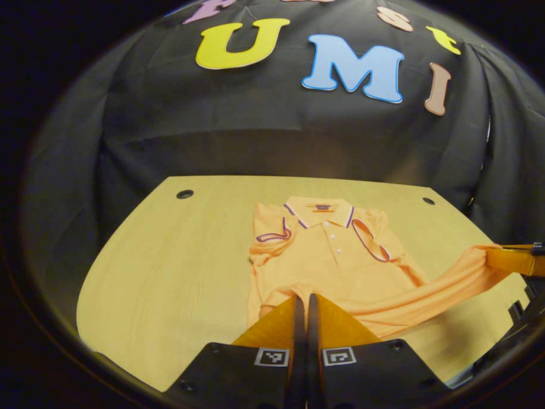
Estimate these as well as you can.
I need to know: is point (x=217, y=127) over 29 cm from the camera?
yep
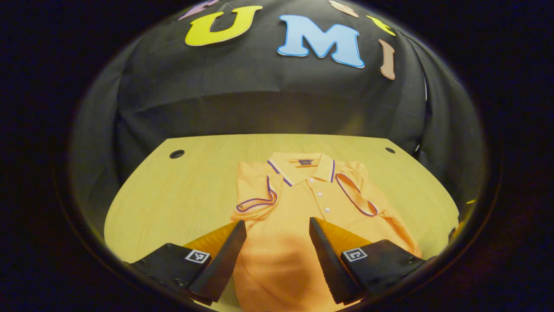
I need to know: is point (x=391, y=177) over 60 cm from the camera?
nope
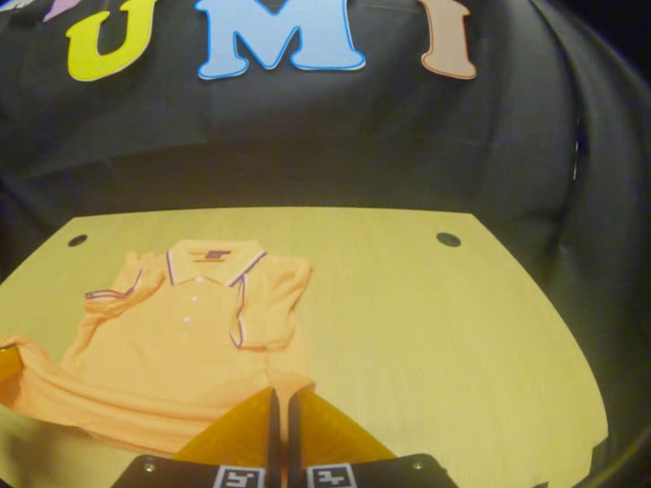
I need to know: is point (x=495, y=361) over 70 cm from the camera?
nope
